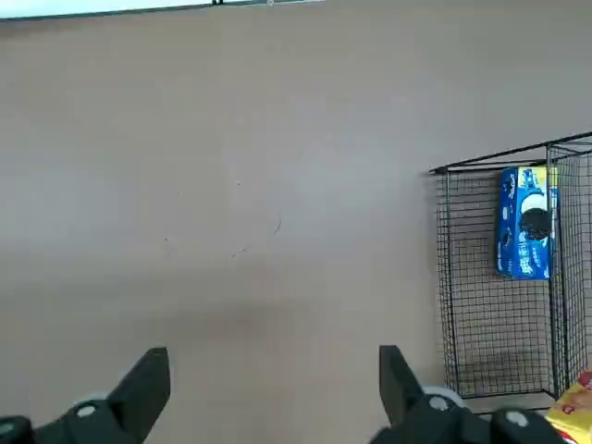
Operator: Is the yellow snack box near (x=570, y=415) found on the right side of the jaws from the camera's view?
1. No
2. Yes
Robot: 2. Yes
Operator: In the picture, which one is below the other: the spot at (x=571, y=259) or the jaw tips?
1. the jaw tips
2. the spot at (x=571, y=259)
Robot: 1. the jaw tips
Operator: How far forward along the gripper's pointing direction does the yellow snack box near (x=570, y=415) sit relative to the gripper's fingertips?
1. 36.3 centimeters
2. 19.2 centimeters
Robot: 2. 19.2 centimeters
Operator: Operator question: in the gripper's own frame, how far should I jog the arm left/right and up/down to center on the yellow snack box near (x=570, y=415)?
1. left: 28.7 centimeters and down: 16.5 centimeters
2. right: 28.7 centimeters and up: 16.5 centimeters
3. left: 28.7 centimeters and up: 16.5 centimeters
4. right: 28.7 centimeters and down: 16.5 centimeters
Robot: 4. right: 28.7 centimeters and down: 16.5 centimeters
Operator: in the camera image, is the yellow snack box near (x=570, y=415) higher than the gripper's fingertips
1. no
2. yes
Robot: 1. no
